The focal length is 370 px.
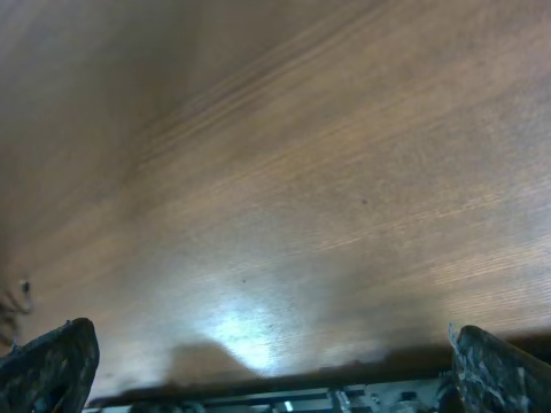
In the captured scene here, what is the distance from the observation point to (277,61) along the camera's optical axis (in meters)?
0.372

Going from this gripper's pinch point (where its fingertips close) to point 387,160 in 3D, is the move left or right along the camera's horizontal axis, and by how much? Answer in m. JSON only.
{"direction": "right", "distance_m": 0.102}

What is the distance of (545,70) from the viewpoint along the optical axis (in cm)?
27.1

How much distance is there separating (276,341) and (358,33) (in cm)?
35.2

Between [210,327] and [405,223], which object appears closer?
[405,223]

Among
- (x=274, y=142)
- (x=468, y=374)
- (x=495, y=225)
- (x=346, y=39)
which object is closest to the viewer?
(x=468, y=374)

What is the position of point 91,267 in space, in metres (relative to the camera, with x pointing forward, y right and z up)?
(0.609, -0.301, -0.100)

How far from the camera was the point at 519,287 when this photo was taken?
12.37 inches

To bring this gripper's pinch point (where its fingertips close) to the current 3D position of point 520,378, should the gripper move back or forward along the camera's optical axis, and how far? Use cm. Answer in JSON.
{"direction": "back", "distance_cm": 2.5}

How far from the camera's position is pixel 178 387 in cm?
57.1

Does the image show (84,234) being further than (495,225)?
Yes

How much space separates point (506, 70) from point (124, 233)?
0.502m

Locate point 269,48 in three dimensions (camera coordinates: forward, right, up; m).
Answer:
(0.373, -0.006, 0.159)

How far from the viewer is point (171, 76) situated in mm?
440

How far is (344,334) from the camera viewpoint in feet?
1.336

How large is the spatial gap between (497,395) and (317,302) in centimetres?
34.3

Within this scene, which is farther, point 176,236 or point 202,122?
point 176,236

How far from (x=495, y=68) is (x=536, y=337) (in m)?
0.230

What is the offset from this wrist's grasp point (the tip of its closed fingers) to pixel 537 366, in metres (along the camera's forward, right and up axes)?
(-0.026, 0.049, 0.004)

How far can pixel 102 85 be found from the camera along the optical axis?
0.501 m

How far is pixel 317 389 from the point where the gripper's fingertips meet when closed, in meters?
0.376

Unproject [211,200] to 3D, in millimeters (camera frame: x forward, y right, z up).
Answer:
(454, -77, 8)

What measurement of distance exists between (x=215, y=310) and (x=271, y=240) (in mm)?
143

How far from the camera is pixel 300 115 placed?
0.374m

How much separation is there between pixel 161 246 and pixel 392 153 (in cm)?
33.4

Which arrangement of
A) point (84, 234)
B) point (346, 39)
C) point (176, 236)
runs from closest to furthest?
1. point (346, 39)
2. point (176, 236)
3. point (84, 234)

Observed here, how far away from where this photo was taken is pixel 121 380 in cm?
64.4
